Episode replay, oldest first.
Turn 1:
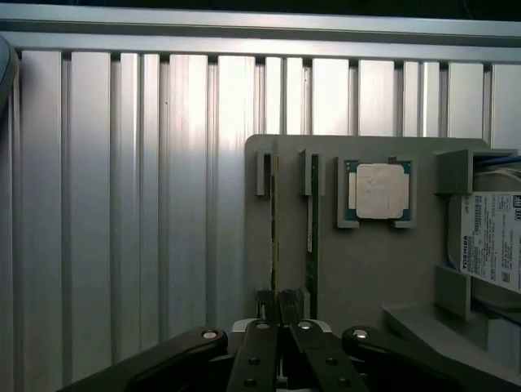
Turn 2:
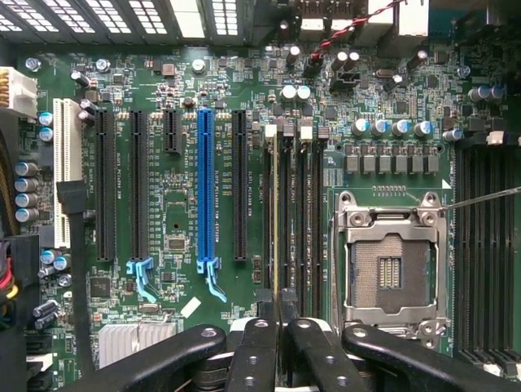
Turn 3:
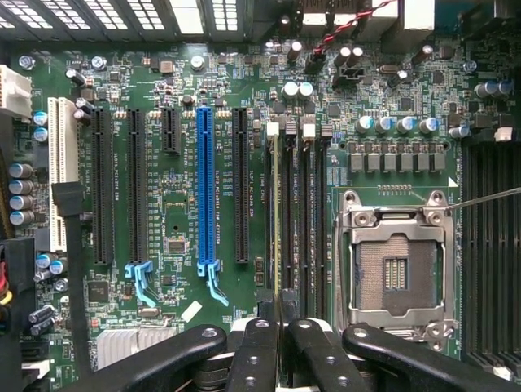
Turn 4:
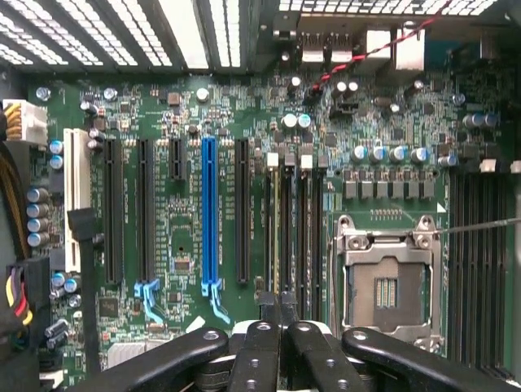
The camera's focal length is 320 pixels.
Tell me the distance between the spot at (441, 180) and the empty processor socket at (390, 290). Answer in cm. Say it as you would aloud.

Eight centimetres

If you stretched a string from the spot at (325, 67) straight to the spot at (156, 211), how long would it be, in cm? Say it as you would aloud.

Fourteen centimetres

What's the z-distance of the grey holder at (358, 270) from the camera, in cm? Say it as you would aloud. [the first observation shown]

Twenty-seven centimetres

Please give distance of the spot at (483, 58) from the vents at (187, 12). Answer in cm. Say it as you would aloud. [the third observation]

Nineteen centimetres

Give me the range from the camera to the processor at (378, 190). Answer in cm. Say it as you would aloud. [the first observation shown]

Twenty-five centimetres

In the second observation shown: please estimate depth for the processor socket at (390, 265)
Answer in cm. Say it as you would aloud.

Twenty-one centimetres

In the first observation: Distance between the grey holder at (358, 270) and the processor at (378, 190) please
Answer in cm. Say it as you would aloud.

Seven centimetres

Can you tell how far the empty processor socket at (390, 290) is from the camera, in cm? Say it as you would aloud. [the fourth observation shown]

Twenty-two centimetres

